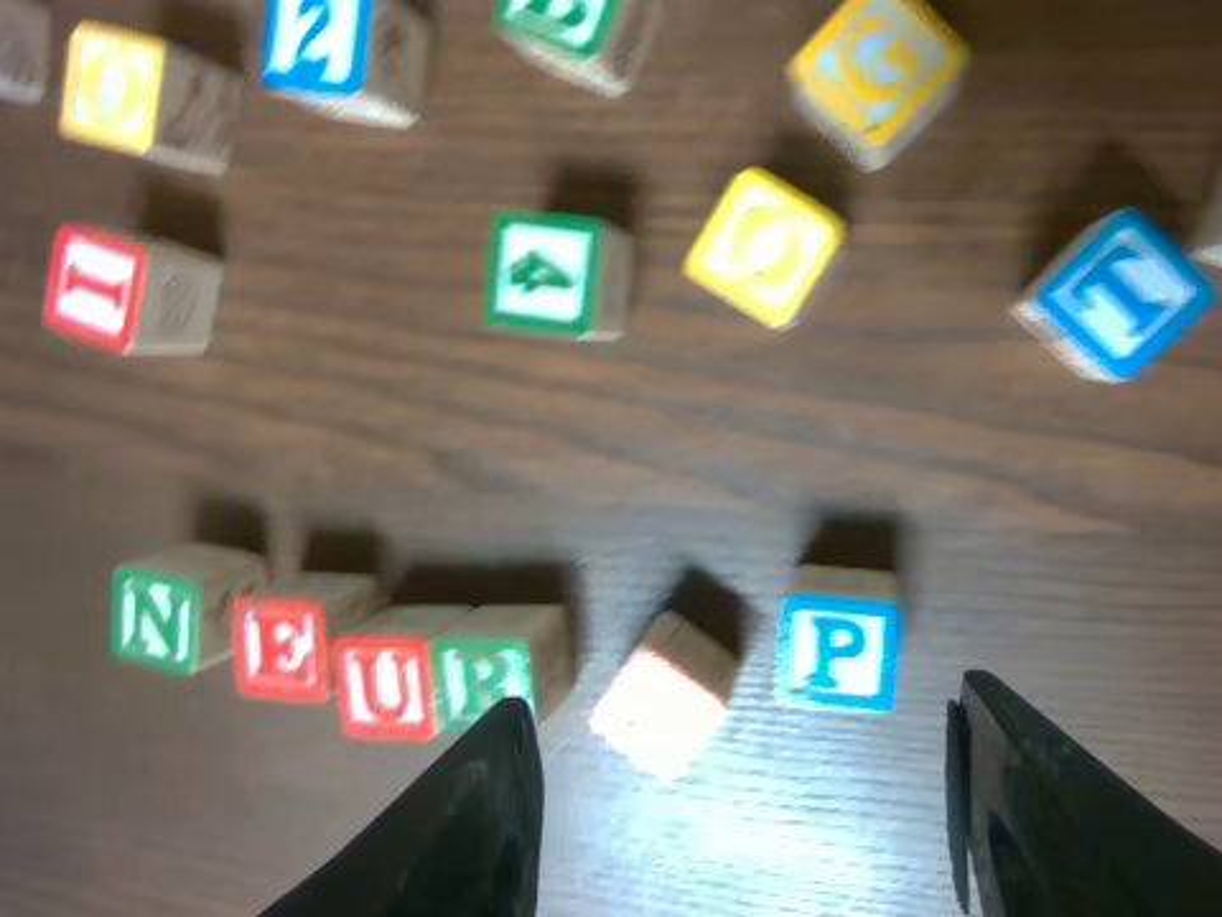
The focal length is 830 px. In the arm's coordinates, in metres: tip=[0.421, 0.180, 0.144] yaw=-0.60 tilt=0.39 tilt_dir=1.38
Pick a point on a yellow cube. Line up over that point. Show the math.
Yellow cube: at (770, 240)
Spot straight below the gripper: (811, 537)
Offset right in the picture ≈ -0.009 m
Offset up in the picture ≈ 0.080 m
Picture right, in the arm's axes = (cos(yaw), sin(yaw)) = (cos(-0.60), sin(-0.60)) = (0.825, -0.565)
Picture up, in the arm's axes = (-sin(yaw), cos(yaw)) = (0.565, 0.825)
Move = offset right × picture right + offset up × picture up = -0.009 × (0.825, -0.565) + 0.080 × (0.565, 0.825) = (0.038, 0.071) m
New position = tip + move = (0.421, 0.180) + (0.038, 0.071) = (0.459, 0.251) m
Distance to move = √(0.038² + 0.071²) = 0.081 m
Lined up already (within 0.02 m)? 0.081 ≥ 0.02, so no
